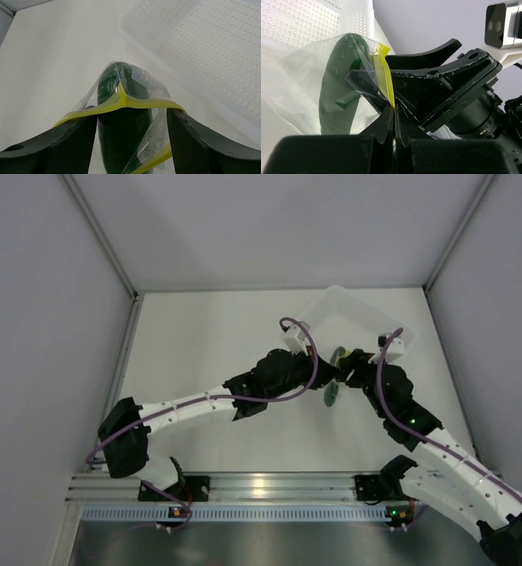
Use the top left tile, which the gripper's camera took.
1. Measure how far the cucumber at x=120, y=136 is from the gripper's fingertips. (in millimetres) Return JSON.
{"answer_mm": 24}
